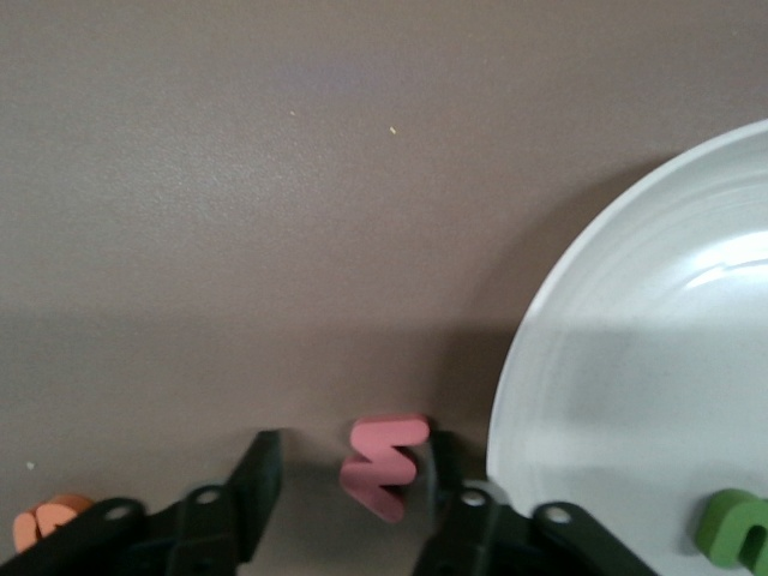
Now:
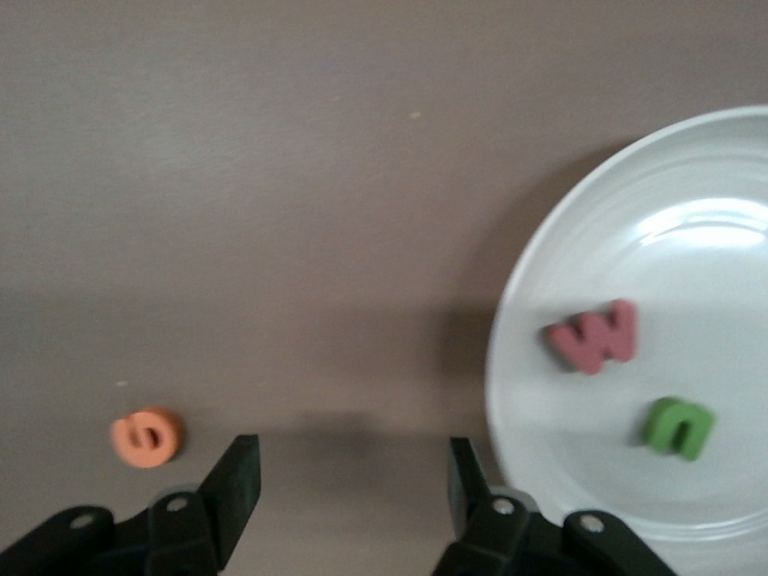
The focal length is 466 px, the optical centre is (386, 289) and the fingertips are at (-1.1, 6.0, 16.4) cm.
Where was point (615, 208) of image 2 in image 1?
[651, 240]
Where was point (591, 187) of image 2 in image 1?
[621, 214]
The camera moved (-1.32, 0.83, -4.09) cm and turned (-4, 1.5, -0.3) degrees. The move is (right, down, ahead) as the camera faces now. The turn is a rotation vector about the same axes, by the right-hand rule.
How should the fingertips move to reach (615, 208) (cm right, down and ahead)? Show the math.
Match in image 1: (651, 240)
Lens distortion: small
With the camera's turn undone = (651, 240) rotated by (4, -1.5, 0.3) degrees = (638, 209)
Disparity in x = 638 - 615 = 23 px
Pixels from centre = 638 - 386 = 252 px
Depth = (focal length * move right - pixels from centre * move ahead) / disparity = (466 * (-1.32) - 252 * (-4.09)) / 23 = (-615.12 - (-1030.68)) / 23 = 415.56 / 23 = 18.1 cm
Right of the camera = (x - centre x) * depth / focal length = (615 - 386) * 18.1 / 466 = 8.9 cm
Down from the camera = (y - centre y) * depth / focal length = (208 - 289) * 18.1 / 466 = -3.1 cm
Offset = (right, down, depth) - fingertips = (8.9, -3.1, 18.1) - (-1.1, 6.0, 16.4) = (10.0, -9.1, 1.7) cm
Between the fingers? no
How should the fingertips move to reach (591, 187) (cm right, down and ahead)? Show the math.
Match in image 1: (621, 214)
Lens distortion: small
With the camera's turn undone = (621, 214) rotated by (4, -1.5, 0.3) degrees = (609, 183)
Disparity in x = 609 - 591 = 18 px
Pixels from centre = 609 - 386 = 223 px
Depth = (focal length * move right - pixels from centre * move ahead) / disparity = (466 * (-1.32) - 223 * (-4.09)) / 18 = (-615.12 - (-912.07)) / 18 = 296.95 / 18 = 16.5 cm
Right of the camera = (x - centre x) * depth / focal length = (591 - 386) * 16.5 / 466 = 7.3 cm
Down from the camera = (y - centre y) * depth / focal length = (187 - 289) * 16.5 / 466 = -3.6 cm
Offset = (right, down, depth) - fingertips = (7.3, -3.6, 16.5) - (-1.1, 6.0, 16.4) = (8.4, -9.6, 0.1) cm
Between the fingers? no
